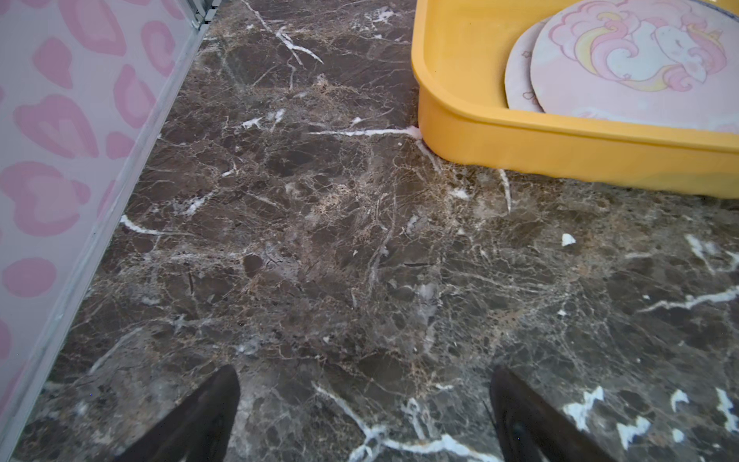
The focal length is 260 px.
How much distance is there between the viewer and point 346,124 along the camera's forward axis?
247mm

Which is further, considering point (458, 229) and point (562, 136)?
point (458, 229)

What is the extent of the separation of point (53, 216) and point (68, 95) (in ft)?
0.361

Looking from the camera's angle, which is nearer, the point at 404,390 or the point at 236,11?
the point at 404,390

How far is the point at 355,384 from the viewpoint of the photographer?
0.560 ft

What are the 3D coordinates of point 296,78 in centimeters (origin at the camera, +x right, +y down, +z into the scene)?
(-7.7, -15.0, 27.3)

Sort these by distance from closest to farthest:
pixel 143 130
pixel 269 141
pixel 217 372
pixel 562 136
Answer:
pixel 217 372 → pixel 562 136 → pixel 269 141 → pixel 143 130

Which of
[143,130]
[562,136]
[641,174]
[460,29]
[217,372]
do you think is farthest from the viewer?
[143,130]

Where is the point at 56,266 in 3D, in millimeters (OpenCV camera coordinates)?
(-299, 31, 242)

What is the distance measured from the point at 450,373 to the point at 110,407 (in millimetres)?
229

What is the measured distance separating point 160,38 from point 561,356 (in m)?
0.525

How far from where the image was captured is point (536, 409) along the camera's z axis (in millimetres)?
73

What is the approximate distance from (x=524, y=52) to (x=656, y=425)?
0.900 ft

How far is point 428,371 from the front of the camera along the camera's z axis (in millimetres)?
172

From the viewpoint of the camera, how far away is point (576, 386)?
165 millimetres

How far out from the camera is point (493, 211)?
209 mm

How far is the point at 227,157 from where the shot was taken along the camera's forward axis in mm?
242

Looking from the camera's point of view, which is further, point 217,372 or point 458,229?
point 458,229

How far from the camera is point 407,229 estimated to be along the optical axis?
0.680 ft

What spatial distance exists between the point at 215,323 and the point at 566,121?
25.4 centimetres

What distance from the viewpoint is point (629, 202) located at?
0.206 m

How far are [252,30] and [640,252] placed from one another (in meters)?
0.423

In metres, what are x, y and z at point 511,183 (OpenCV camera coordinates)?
(0.115, -0.036, 0.217)
